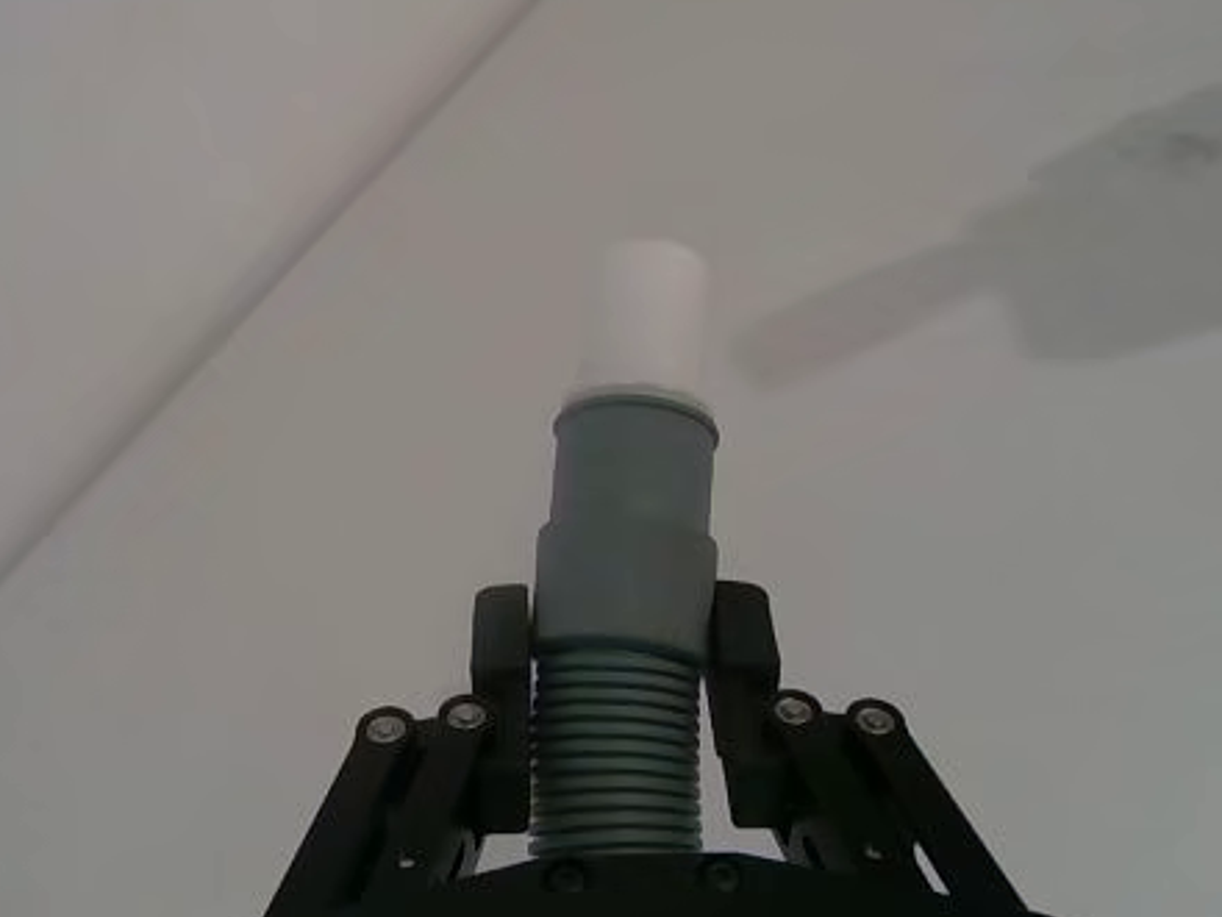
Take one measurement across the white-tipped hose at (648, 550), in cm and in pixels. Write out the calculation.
Actual size ≈ 2.7 cm
Edge pixels: (538, 548), (715, 552)
Apparent size = √((715 - 538)² + (552 - 548)²) = 177 px
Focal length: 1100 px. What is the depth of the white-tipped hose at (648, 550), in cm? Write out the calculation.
Distance = focal length × actual size / apparent size = 1100 × 2.7 / 177 = 16.8 cm
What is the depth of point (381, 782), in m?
0.14
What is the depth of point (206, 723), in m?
0.33
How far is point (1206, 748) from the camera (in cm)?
25.9
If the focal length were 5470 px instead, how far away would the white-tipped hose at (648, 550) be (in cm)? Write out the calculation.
Distance = focal length × actual size / apparent size = 5470 × 2.7 / 177 = 83.4 cm
